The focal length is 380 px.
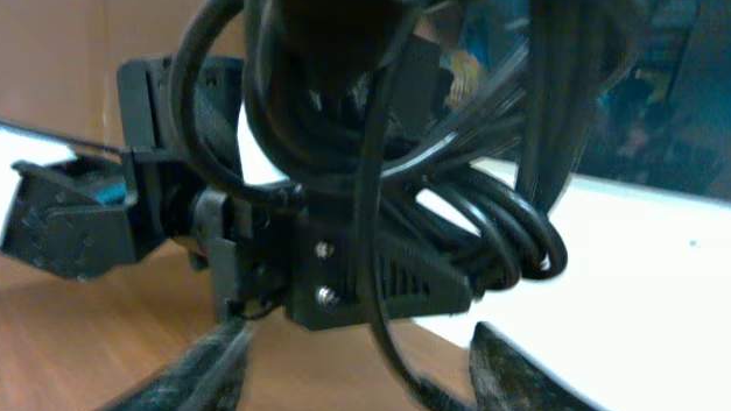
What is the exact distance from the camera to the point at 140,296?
82.5 centimetres

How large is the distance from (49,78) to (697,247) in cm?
116.4

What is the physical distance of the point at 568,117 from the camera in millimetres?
96

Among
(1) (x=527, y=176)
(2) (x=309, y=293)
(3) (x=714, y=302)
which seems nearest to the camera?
(1) (x=527, y=176)

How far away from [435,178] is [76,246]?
212 millimetres

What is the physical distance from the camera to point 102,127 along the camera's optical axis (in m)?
0.83

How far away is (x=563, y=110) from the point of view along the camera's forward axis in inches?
3.76

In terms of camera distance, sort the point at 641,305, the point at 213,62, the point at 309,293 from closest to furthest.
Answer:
1. the point at 309,293
2. the point at 213,62
3. the point at 641,305

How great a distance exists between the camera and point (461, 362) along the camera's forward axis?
748mm

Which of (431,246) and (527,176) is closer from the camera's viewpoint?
(527,176)

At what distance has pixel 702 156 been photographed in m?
0.57

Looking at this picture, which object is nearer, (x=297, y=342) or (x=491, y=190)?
(x=491, y=190)

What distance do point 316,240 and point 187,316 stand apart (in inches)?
29.02

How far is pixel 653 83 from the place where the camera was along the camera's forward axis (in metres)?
0.59

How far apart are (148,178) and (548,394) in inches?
9.42

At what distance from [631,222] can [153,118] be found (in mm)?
661

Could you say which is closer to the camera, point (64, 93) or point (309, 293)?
point (309, 293)

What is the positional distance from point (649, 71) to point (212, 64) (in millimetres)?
673

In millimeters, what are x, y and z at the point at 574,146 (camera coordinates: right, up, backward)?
(55, 16, -101)

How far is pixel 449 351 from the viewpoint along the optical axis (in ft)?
2.56

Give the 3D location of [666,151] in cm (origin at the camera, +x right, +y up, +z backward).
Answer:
(47.2, 8.4, -59.3)

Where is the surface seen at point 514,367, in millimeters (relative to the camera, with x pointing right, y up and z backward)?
(28, -30, -70)

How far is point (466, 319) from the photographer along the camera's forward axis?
79.2cm
